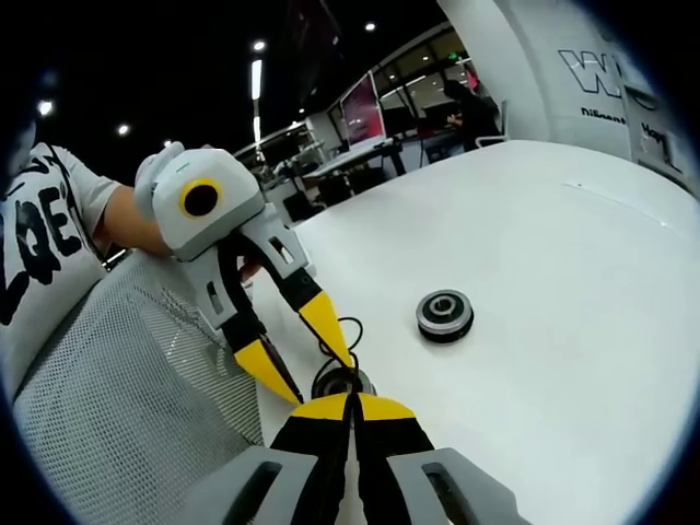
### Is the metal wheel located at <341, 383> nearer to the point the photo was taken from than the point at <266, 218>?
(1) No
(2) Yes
(2)

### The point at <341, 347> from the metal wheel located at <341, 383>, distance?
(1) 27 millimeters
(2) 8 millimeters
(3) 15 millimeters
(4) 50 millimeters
(1)

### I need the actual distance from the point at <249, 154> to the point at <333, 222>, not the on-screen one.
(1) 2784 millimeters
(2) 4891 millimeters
(2)

